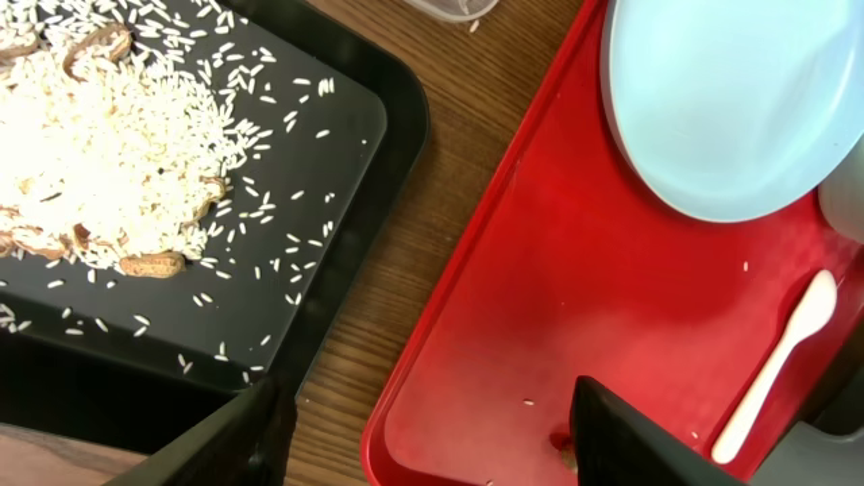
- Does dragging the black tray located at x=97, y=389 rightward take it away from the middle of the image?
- No
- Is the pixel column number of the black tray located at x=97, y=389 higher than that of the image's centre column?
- No
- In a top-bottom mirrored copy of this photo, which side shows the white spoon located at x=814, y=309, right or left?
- Right
